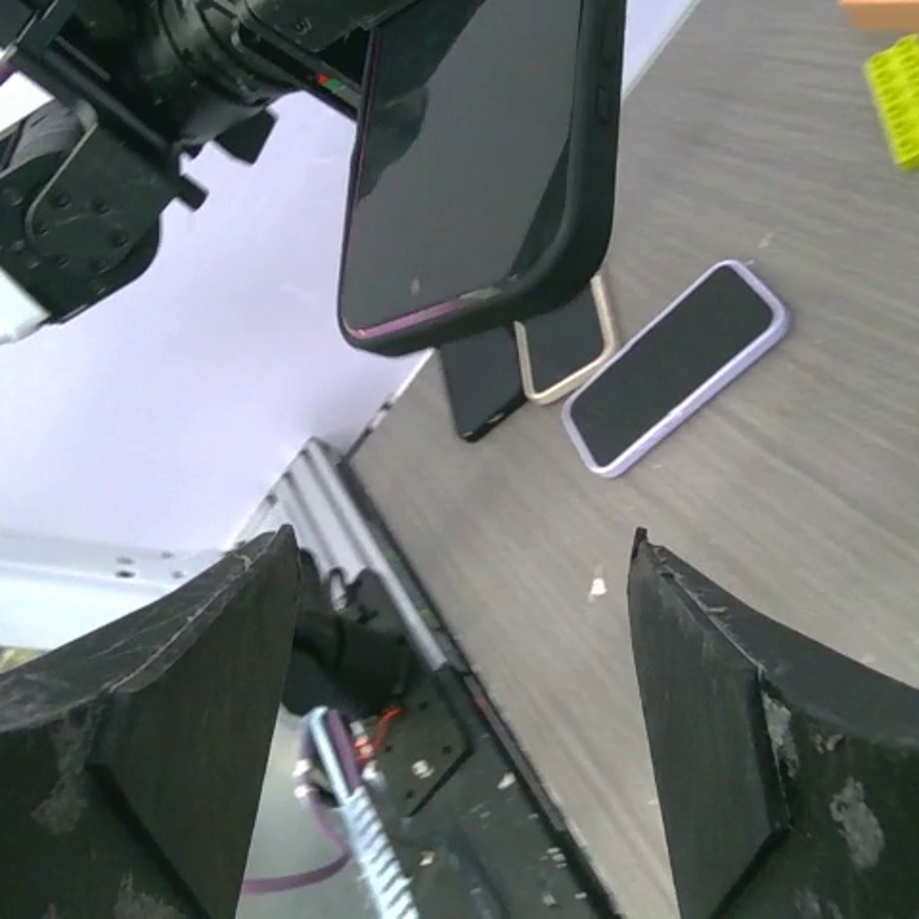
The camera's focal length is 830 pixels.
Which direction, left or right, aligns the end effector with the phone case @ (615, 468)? right
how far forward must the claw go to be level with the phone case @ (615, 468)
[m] 0.250 m
